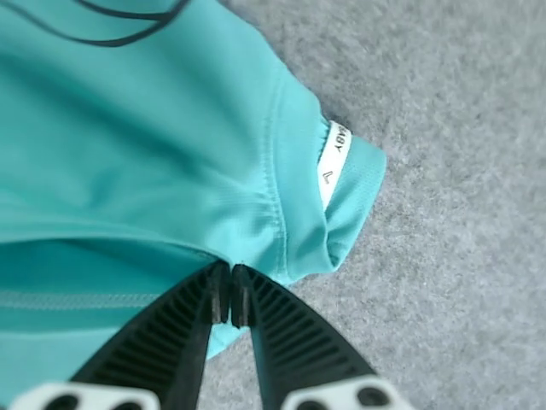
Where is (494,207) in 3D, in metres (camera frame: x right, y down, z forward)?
(0.127, 0.004, 0.218)

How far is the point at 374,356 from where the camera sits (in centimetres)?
21.1

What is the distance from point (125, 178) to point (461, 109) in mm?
174

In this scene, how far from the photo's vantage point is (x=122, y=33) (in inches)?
5.83

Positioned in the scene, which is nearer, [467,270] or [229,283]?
[229,283]

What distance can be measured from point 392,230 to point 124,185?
0.445 feet

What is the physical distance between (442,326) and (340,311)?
0.063 metres

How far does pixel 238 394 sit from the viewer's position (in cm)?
19.7

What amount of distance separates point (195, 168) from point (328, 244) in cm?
6.2

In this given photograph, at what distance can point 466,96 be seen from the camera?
20.8cm

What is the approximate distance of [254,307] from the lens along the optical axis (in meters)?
0.104

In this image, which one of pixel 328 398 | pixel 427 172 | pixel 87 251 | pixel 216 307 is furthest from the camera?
pixel 427 172

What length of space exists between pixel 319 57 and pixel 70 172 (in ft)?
0.404

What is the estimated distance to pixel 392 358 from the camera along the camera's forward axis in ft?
0.700

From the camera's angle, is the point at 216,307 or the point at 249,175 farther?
the point at 249,175

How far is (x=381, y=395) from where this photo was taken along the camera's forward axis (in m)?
0.074

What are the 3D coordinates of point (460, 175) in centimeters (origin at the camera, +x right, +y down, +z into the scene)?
(10.5, -1.4, 21.2)

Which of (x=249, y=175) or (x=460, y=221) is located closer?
(x=249, y=175)

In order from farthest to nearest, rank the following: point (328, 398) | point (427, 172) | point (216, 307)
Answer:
point (427, 172) > point (216, 307) > point (328, 398)

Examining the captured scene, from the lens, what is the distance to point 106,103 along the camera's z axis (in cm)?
14.9

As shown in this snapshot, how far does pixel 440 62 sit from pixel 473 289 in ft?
0.414

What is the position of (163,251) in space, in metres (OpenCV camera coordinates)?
(-0.040, 0.020, 0.151)

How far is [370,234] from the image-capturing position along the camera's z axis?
0.204 meters
